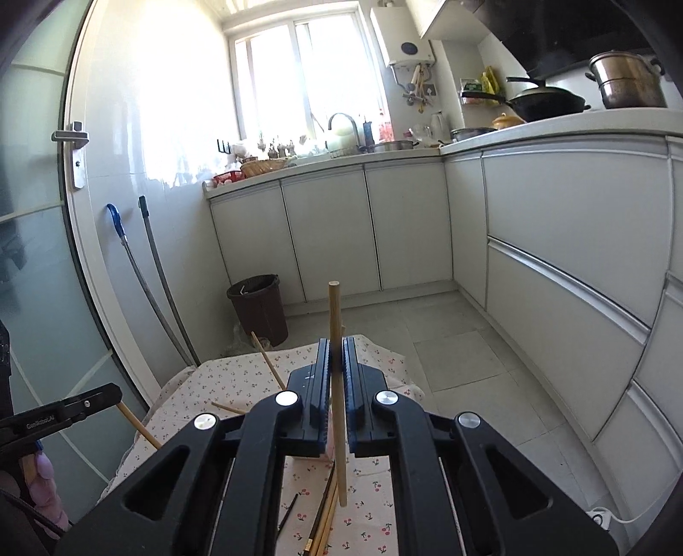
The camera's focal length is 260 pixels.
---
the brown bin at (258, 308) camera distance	109.7 centimetres.
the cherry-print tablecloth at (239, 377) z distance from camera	59.6 centimetres.
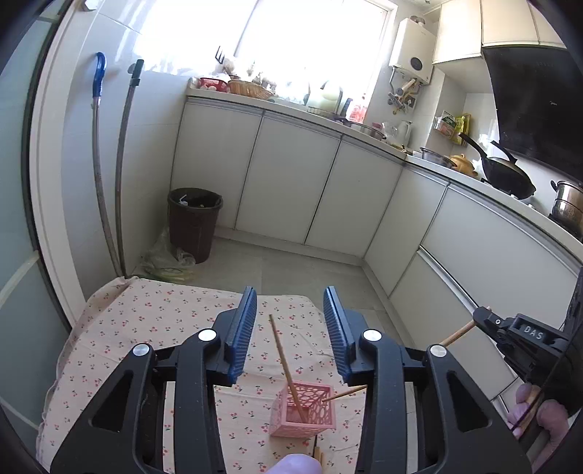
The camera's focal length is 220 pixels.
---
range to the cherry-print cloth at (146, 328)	35.7 centimetres.
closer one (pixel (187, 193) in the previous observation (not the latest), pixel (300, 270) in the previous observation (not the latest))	Pixel (187, 193) in the previous observation (not the latest).
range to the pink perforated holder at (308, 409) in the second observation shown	30.5 centimetres.
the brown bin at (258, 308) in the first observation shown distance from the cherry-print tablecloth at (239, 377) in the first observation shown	52.4 centimetres.
